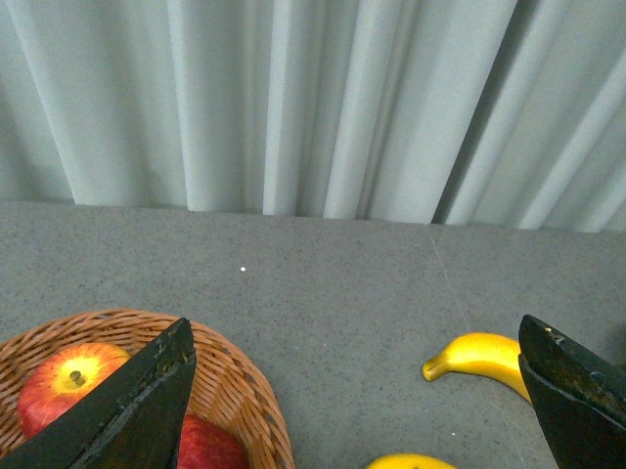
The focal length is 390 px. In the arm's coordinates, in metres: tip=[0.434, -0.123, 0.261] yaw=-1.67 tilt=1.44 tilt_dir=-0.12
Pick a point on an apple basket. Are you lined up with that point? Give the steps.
Apple basket: at (254, 401)
Going straight down, the gripper lands: below the image
Gap right in the image ≈ -0.023 m
Gap up in the image ≈ 0.074 m
Image right, in the arm's axes = (cos(yaw), sin(yaw)) = (cos(-1.67), sin(-1.67)) = (-0.099, -0.995)
Image up, in the arm's axes = (-sin(yaw), cos(yaw)) = (0.995, -0.099)
Move = gap right * image right + gap up * image up = -0.023 * (-0.099, -0.995) + 0.074 * (0.995, -0.099) = (0.076, 0.016) m
Goal = tip + move = (0.434, -0.123) + (0.076, 0.016) = (0.510, -0.107) m
Length of the move = sqrt(0.076^2 + 0.016^2) = 0.078 m
Lined up (within 0.02 m)? 0.078 >= 0.02, so no
